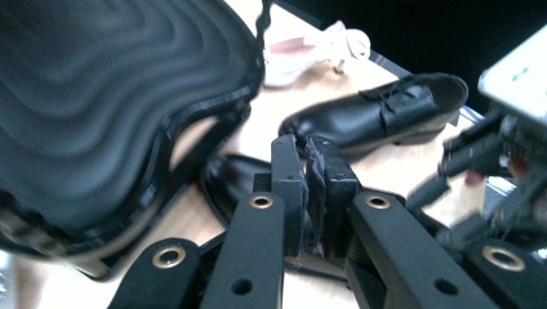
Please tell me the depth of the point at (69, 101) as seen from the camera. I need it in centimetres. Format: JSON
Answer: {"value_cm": 21}
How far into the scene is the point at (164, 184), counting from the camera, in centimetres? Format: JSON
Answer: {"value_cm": 22}
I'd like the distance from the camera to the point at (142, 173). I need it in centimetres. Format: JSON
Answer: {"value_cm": 21}
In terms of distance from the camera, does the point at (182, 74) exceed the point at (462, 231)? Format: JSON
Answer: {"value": true}
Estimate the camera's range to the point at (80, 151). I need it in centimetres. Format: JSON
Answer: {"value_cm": 20}
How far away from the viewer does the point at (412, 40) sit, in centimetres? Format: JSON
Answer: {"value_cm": 110}
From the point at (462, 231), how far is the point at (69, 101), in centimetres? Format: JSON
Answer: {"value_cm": 31}
